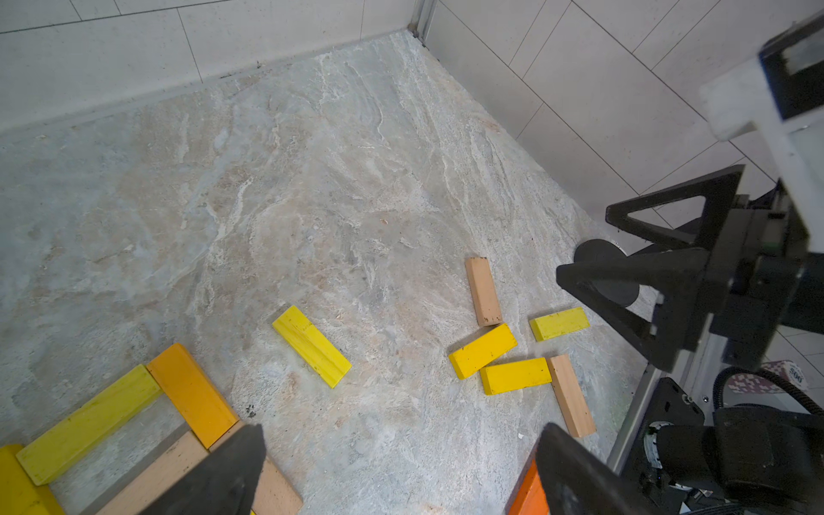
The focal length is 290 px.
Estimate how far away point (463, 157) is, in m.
0.49
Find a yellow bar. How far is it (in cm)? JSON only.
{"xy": [504, 378], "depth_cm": 34.4}
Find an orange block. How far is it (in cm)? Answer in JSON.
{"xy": [198, 401], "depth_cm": 25.2}
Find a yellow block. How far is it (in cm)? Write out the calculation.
Pixel: (324, 358)
Opposite edges: (282, 314), (342, 377)
Apparent span = √((342 - 282)² + (377 - 314)²) = 87 px
Real span ≈ 8.7 cm
Depth = focal length × real span / apparent span = 290 × 8.7 / 87 = 29.0 cm
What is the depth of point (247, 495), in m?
0.08
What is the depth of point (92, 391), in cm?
24.6
